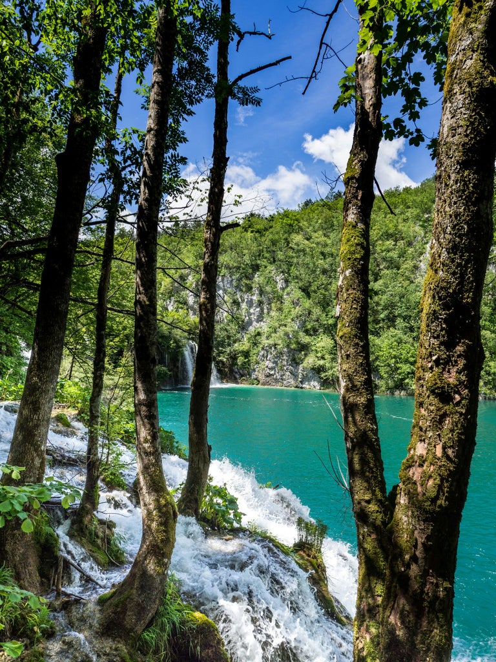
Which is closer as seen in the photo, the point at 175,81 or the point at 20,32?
the point at 20,32

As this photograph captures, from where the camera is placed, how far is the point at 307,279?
61.0 m

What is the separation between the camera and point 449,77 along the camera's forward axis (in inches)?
63.7

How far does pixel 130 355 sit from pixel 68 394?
5.61 metres

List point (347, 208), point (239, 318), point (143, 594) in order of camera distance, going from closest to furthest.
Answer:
point (347, 208)
point (143, 594)
point (239, 318)

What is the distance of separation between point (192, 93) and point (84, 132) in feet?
9.51

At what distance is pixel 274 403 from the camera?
3128 cm

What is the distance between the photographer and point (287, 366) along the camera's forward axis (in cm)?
5419

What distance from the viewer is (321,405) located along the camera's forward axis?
29.9 metres

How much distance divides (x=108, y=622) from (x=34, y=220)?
7945 mm

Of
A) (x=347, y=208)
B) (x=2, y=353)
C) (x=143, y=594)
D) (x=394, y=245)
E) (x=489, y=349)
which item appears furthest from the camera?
(x=394, y=245)

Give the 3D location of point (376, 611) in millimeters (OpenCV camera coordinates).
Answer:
(723, 1582, 1957)

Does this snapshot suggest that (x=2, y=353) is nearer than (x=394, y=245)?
Yes

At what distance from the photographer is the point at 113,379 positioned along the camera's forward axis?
1303 centimetres

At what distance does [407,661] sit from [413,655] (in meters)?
0.04

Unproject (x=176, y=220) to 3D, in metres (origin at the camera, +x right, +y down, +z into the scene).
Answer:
(-1.05, -1.63, 5.12)

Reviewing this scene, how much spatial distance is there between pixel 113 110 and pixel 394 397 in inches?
1497

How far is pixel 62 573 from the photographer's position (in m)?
3.63

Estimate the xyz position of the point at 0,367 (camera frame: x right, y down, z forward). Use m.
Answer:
(-6.89, 1.02, 9.68)

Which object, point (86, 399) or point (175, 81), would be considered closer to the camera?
point (175, 81)

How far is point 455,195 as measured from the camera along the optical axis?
1516 millimetres

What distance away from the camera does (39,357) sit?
3346 millimetres

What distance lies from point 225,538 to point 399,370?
4094cm
